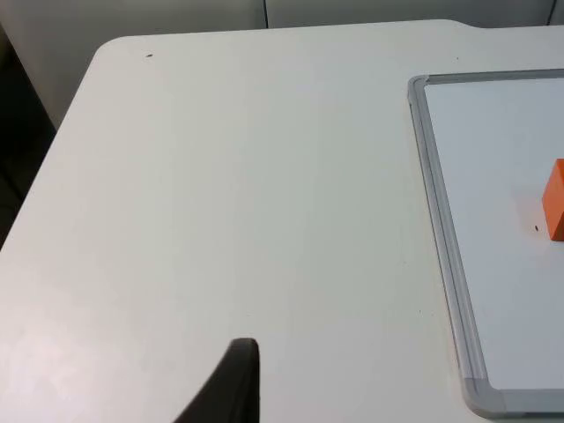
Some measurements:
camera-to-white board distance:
55.4 cm
